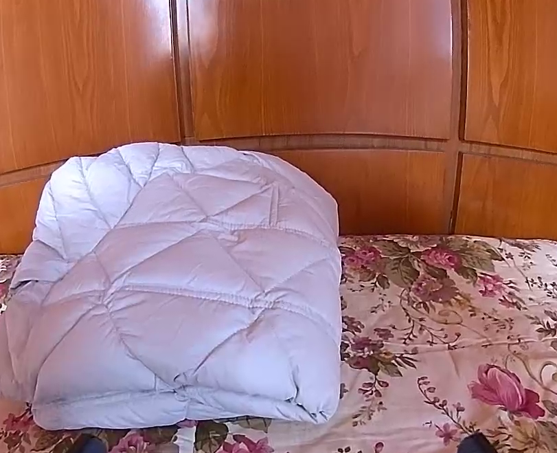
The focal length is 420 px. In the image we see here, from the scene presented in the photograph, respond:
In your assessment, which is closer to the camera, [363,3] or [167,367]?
[167,367]

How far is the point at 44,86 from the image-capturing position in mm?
539

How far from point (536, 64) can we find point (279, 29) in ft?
1.284

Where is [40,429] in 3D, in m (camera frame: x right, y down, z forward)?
(-0.185, 0.145, 0.259)

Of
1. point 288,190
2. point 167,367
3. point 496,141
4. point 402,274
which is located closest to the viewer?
point 167,367

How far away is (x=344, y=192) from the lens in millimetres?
611

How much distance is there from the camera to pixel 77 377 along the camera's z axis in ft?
0.749

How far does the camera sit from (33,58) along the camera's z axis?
1.708 feet

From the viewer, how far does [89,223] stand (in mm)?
340

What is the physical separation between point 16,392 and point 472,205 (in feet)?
2.093

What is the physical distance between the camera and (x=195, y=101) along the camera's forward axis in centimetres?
56.2

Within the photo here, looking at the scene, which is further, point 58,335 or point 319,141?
point 319,141

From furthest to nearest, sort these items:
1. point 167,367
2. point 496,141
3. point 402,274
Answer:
point 496,141 → point 402,274 → point 167,367

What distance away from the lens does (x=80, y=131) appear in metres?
0.567

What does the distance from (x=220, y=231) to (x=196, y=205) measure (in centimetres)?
4.1

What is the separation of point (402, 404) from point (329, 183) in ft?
1.244

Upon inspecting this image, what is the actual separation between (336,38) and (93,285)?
448 millimetres

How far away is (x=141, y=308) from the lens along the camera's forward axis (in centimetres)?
24.7

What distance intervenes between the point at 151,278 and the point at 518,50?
607 mm

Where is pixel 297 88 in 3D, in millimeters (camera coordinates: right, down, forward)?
(26, -192, 561)

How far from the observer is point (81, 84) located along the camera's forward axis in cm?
54.3

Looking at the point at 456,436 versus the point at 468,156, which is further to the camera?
the point at 468,156

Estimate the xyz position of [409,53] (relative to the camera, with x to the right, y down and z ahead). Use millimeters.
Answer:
(179, -251, 543)
